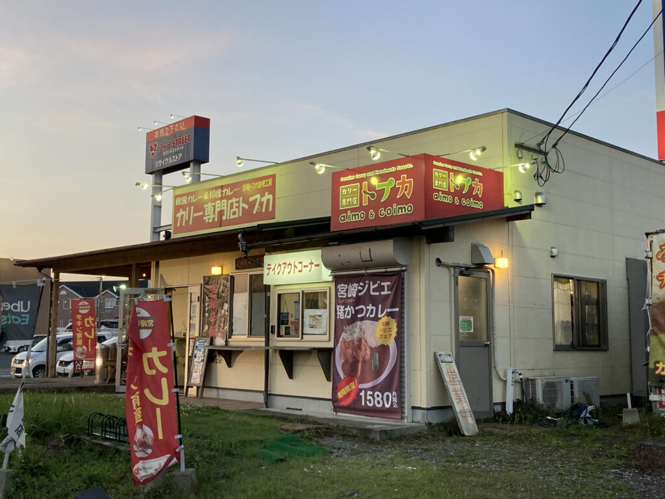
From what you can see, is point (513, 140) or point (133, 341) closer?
point (133, 341)

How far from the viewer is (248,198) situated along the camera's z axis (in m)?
15.5

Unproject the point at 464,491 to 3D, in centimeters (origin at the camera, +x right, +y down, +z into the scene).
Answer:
(118, 218, 619)

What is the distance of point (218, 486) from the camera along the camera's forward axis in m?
6.51

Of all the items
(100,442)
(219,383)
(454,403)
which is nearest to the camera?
(100,442)

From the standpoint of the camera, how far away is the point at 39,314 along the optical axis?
14.9 metres

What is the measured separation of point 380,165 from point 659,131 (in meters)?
4.43

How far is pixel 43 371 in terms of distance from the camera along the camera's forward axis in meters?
20.6

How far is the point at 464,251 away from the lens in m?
10.7

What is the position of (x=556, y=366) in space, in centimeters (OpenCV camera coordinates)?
(392, 204, 1200)

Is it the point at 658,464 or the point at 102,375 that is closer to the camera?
the point at 658,464

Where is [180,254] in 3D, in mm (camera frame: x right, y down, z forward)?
(-3228, 103, 14562)

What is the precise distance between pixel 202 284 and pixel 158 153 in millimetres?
11476

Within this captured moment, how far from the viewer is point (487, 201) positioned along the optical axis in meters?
11.3

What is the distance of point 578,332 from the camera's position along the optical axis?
12500 mm

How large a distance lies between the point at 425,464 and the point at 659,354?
14.9 feet

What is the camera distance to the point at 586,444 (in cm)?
859

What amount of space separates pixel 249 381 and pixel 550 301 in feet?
18.9

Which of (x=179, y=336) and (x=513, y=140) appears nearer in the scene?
(x=513, y=140)

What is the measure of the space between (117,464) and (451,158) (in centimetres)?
781

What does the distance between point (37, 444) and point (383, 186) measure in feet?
21.2

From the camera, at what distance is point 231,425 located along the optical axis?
9.55m

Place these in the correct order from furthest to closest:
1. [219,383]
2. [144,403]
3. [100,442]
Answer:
[219,383]
[100,442]
[144,403]
